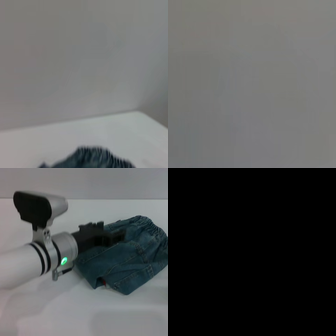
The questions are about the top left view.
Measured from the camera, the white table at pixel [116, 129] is 60 centimetres away.
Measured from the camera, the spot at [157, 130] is 66 centimetres away.
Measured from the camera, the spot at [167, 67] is 73 centimetres away.
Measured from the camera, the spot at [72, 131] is 53 centimetres away.
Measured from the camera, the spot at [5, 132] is 45 centimetres away.
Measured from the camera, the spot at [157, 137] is 62 centimetres away.
